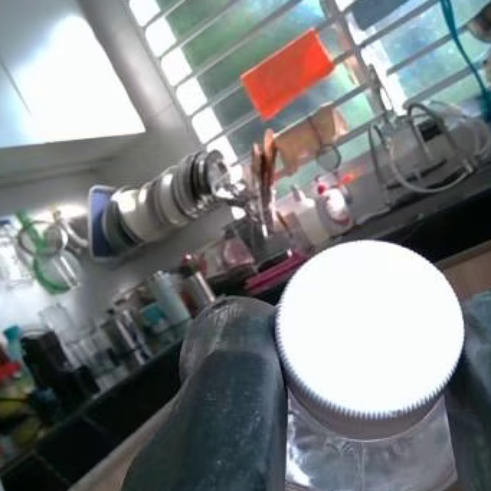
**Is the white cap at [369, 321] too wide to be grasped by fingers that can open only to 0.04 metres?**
nope

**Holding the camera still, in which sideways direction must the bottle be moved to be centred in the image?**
left

